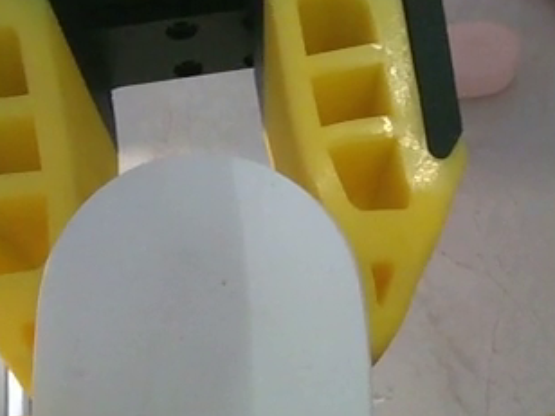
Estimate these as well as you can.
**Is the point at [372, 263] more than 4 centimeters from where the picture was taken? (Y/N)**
Y

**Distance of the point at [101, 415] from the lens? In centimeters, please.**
~7.9 centimeters

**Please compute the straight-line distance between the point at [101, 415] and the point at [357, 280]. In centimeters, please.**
~3.2 centimeters

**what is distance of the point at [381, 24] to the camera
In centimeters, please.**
~10.1 centimeters

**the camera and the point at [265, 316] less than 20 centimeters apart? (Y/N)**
Y

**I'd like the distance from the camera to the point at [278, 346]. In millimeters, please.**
~80 millimeters

